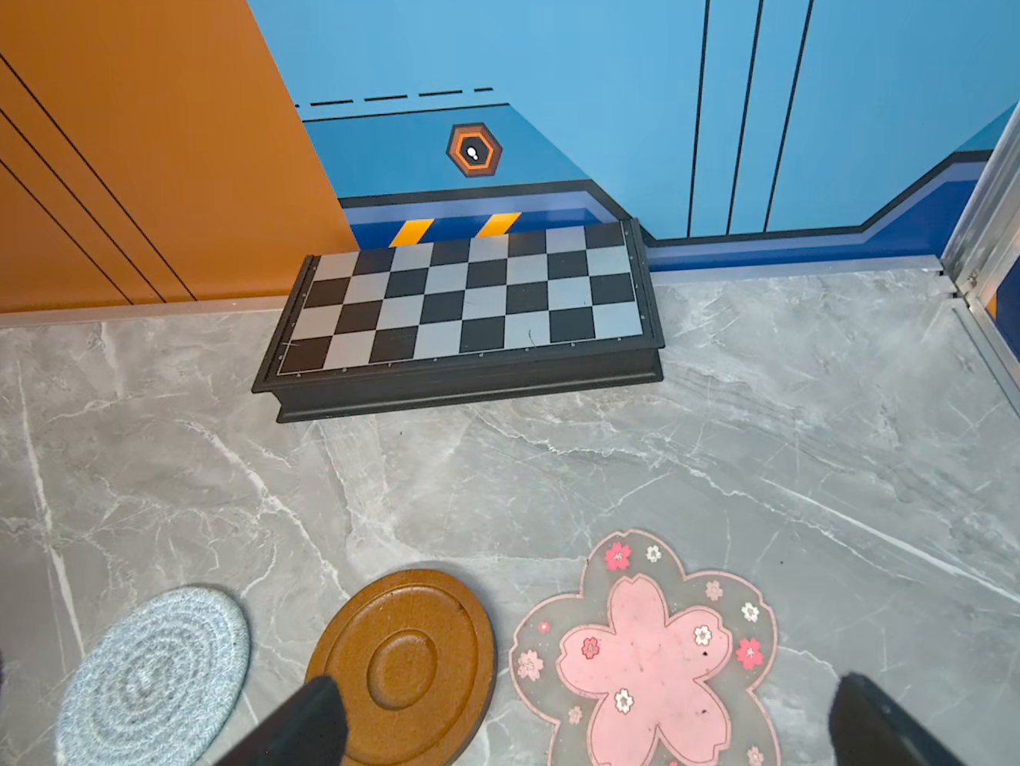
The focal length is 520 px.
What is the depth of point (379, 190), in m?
0.47
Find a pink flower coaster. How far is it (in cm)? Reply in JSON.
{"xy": [641, 658], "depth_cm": 29.8}
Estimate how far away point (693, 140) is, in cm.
43.6
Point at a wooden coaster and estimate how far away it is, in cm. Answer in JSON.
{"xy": [406, 648], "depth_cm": 30.9}
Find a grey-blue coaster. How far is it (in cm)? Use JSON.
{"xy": [159, 680], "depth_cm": 30.6}
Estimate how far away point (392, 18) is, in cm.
37.1
